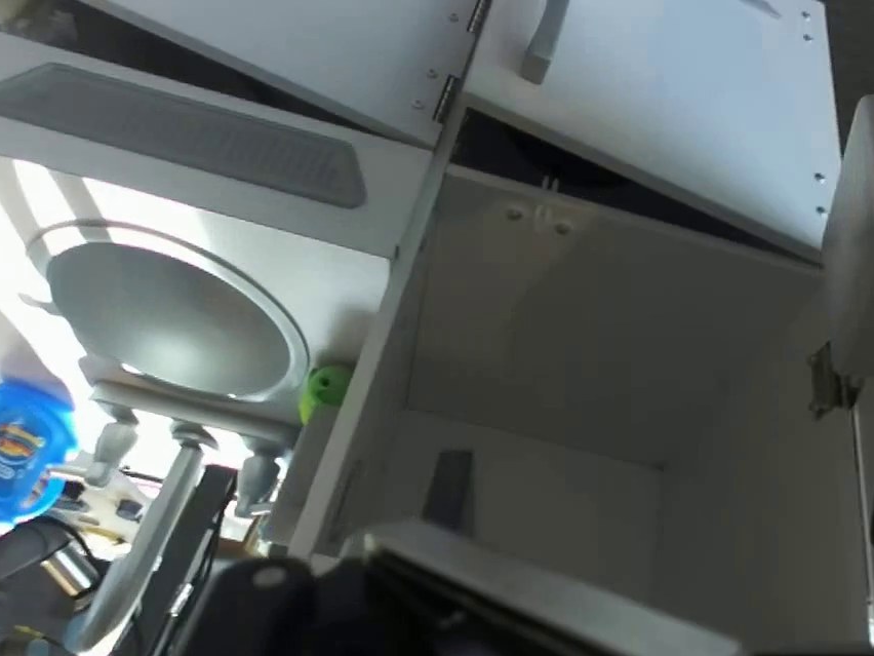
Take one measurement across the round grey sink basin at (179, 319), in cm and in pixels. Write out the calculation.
Real span ~ 14.8 cm
Edge pixels: (52, 297), (295, 344)
Span in pixels = sqrt((295 - 52)**2 + (344 - 297)**2) = 248 px
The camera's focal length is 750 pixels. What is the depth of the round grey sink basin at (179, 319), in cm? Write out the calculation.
Depth = focal length * real span / span in pixels = 750 * 14.8 / 248 = 44.8 cm
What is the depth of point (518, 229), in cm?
46.2
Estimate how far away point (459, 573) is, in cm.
10.0
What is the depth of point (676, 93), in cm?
48.1
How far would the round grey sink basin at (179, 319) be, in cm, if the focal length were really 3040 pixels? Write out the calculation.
Depth = focal length * real span / span in pixels = 3040 * 14.8 / 248 = 181.4 cm
